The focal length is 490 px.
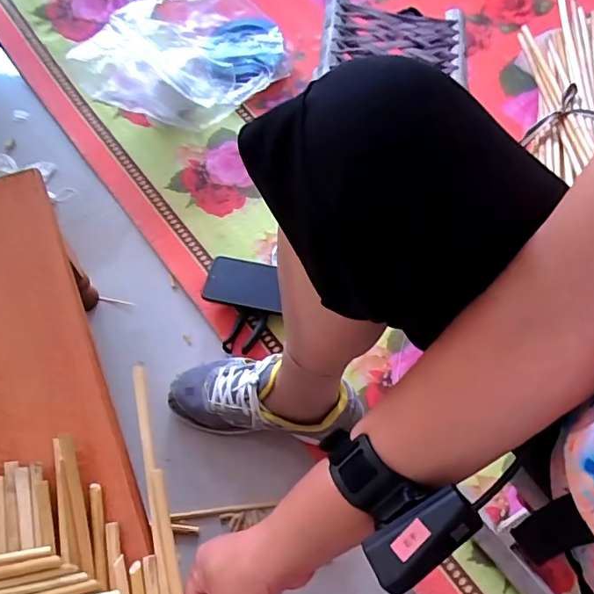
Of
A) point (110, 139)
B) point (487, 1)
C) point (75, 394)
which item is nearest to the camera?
point (75, 394)

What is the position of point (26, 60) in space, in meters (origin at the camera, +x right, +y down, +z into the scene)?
(-0.471, -0.412, 0.902)

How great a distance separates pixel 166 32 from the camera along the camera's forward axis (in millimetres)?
845

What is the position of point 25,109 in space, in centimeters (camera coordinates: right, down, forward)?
(-45.9, -31.7, 87.3)

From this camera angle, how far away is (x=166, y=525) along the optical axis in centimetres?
39.3

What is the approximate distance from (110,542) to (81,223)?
20.64 inches

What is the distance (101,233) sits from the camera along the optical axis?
759 millimetres

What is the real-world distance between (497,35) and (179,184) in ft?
2.389

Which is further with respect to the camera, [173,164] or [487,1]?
[487,1]

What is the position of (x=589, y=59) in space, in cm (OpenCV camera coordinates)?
(51.1, -41.4, 86.0)

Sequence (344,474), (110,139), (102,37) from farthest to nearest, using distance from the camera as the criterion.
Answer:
1. (110,139)
2. (102,37)
3. (344,474)

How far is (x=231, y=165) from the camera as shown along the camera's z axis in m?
0.827

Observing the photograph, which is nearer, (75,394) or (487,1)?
(75,394)

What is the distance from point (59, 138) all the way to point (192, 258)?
0.329 m

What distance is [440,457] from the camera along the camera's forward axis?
0.294 meters

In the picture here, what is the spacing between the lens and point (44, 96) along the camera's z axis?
885 millimetres

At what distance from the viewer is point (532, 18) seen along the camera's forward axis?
3.357 feet

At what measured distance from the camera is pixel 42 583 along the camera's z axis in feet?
1.162

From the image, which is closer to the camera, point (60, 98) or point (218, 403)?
point (218, 403)

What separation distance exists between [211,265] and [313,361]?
0.326m

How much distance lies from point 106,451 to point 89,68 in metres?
0.603

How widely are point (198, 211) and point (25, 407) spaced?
422mm

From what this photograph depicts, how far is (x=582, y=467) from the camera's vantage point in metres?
0.247
